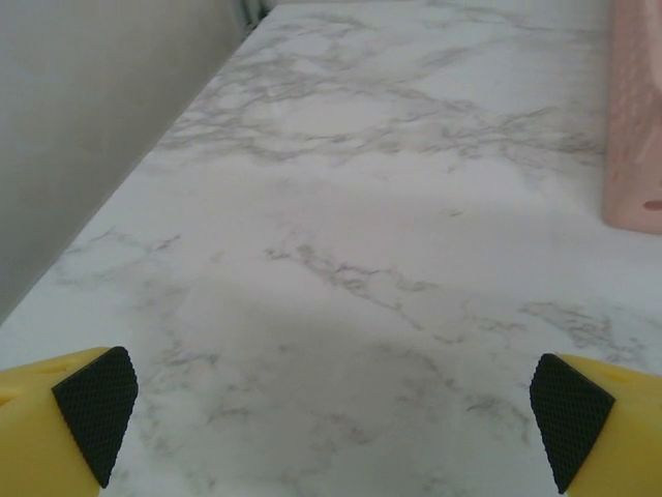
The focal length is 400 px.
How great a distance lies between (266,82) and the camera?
1.174ft

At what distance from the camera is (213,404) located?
0.188 m

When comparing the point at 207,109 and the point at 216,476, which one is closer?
the point at 216,476

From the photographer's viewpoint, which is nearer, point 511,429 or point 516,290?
point 511,429

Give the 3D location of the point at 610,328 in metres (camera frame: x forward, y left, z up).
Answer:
(0.178, -0.126, -0.036)

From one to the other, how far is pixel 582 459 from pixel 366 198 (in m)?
0.190

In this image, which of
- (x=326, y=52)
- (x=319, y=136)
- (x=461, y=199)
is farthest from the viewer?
(x=326, y=52)

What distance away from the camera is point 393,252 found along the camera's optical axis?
0.734 feet

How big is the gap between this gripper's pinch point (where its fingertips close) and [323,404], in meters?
0.094

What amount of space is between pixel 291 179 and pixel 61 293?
160 millimetres

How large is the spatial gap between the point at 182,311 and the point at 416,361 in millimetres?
129

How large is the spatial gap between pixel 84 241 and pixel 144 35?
0.719ft

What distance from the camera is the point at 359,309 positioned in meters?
0.206

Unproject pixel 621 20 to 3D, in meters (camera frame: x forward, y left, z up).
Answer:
(0.278, -0.203, 0.158)

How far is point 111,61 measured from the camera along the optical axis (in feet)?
1.134

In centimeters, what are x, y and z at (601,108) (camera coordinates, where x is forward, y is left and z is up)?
(26.5, -18.1, 9.2)

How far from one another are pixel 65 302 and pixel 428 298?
213 mm

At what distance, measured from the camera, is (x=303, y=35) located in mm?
401

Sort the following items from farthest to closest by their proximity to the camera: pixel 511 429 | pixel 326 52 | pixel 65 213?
pixel 326 52 → pixel 65 213 → pixel 511 429

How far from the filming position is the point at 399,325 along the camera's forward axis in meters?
0.197

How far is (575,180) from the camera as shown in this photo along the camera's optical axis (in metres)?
0.232

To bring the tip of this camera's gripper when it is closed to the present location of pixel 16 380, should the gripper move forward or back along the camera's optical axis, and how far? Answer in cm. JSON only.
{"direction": "back", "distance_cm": 2.1}

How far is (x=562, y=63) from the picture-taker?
30.2cm

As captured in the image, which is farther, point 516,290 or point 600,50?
point 600,50

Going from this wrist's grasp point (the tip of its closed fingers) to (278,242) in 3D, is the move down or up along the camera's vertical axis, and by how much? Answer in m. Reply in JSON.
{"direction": "up", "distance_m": 0.033}

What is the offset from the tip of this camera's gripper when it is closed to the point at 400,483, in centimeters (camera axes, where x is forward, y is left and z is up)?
(6.2, -2.7, -6.2)

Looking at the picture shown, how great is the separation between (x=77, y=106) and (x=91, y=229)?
0.116 meters
